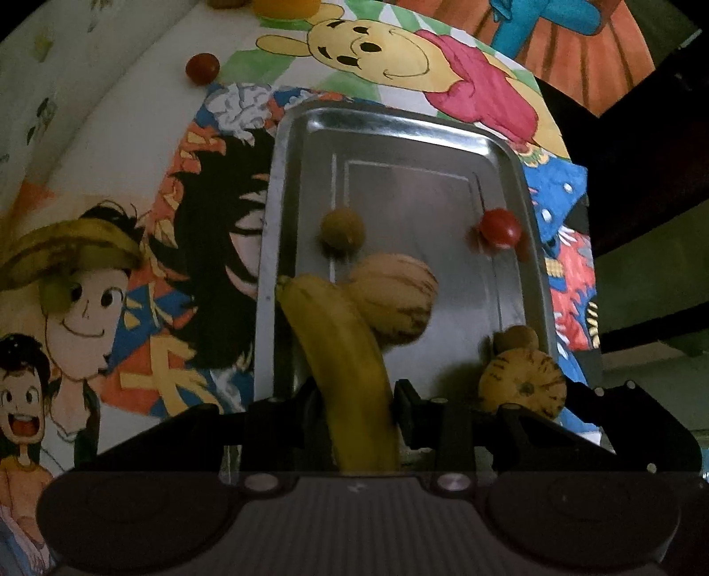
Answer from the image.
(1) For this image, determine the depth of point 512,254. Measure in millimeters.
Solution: About 239 millimeters.
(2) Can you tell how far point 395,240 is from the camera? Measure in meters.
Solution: About 0.219 meters.
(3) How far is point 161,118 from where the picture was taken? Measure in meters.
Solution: About 0.205 meters.
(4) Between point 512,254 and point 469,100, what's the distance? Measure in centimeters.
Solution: About 18.2 centimeters.
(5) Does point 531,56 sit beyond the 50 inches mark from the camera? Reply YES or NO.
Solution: NO.
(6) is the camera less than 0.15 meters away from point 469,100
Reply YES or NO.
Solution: NO.
